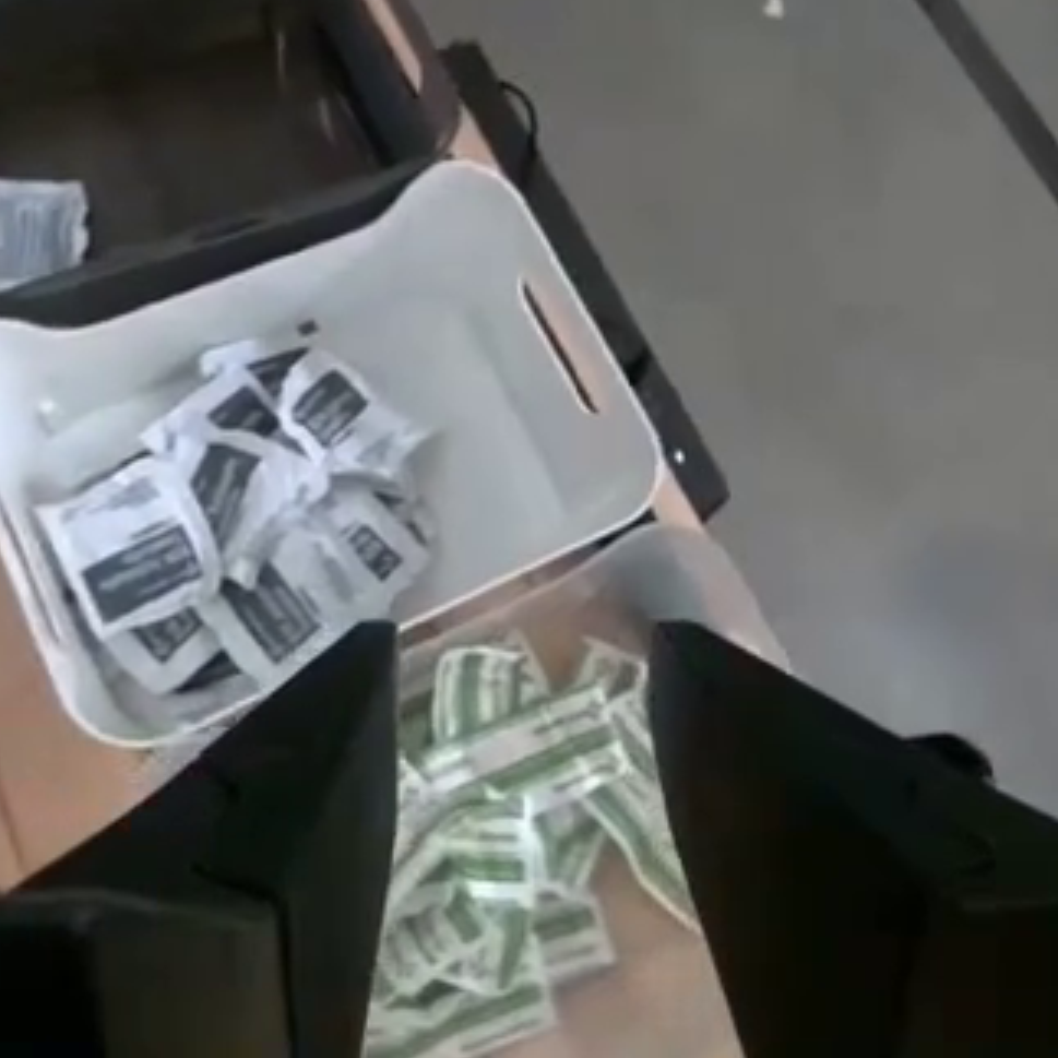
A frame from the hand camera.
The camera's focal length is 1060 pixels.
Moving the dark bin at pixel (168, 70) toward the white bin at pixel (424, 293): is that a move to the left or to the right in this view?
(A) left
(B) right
B
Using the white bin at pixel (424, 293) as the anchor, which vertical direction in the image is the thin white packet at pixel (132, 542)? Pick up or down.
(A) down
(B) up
A
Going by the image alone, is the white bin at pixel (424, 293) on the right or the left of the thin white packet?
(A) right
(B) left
A
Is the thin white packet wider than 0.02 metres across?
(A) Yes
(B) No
A
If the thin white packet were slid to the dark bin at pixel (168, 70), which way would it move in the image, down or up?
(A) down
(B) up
B
